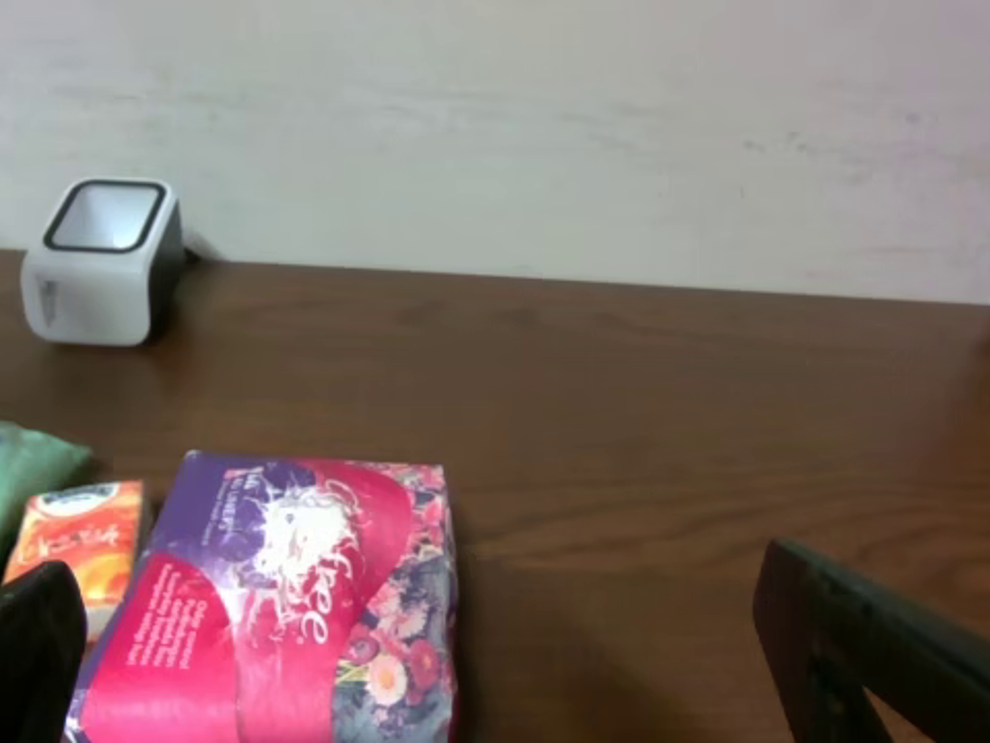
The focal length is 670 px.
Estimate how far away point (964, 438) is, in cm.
42.9
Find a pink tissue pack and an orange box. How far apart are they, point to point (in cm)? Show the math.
Pink tissue pack: at (275, 640), depth: about 21.2 cm
Orange box: at (83, 525), depth: about 28.7 cm
Offset across the image: about 9.9 cm
Depth offset = 28.7 - 21.2 = 7.5 cm
Distance = sqrt(offset across the image^2 + depth offset^2) = sqrt(9.9^2 + 7.5^2) = 12.4 cm
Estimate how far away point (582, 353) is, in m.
0.498
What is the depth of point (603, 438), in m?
0.409
